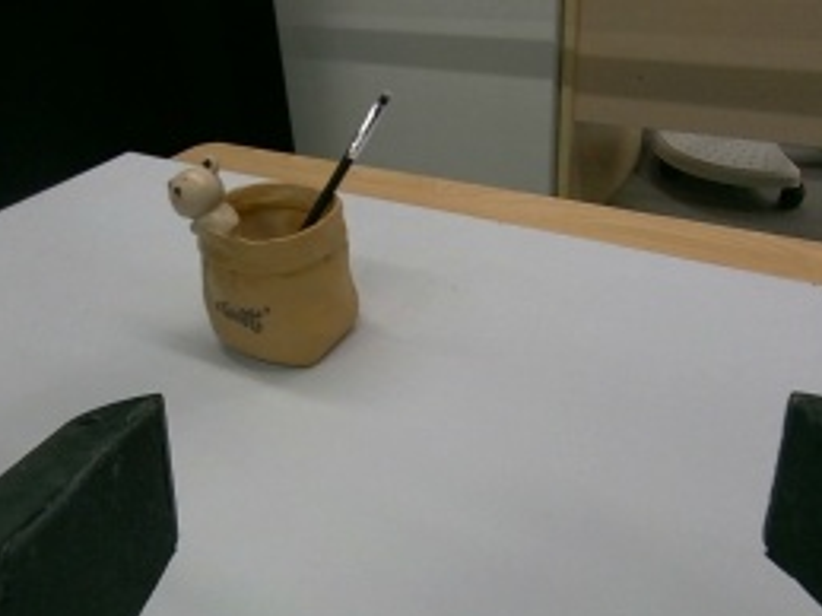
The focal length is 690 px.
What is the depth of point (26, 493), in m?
0.07
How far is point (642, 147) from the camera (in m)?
2.09
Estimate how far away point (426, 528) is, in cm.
28.1
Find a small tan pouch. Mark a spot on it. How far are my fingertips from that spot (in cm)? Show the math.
Where the fingertips would meet: pixel (462, 419), depth: about 11.2 cm
Small tan pouch: pixel (280, 293), depth: about 34.3 cm
Forward = object depth - fingertip depth = 34.3 - 11.2 = 23.1 cm
Right of the fingertips: about -7.2 cm
Down from the fingertips: about -4.9 cm
Straight-line distance = sqrt(forward^2 + right^2 + down^2) = sqrt(23.1^2 + (-7.2)^2 + (-4.9)^2) = 24.7 cm
